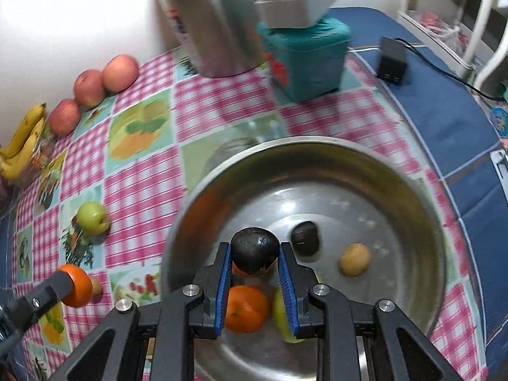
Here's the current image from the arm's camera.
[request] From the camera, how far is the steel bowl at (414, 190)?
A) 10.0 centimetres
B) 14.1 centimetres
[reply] B)
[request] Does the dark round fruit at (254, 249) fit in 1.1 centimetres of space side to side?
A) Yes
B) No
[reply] B)
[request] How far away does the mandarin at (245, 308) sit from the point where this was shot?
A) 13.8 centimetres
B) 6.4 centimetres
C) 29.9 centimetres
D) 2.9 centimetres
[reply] A)
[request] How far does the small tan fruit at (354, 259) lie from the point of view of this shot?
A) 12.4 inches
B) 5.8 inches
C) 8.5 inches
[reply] B)
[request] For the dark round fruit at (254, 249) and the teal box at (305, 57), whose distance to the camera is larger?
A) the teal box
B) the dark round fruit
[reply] A)
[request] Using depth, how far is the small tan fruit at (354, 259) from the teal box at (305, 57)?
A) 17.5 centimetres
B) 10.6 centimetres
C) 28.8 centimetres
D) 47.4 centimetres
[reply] A)
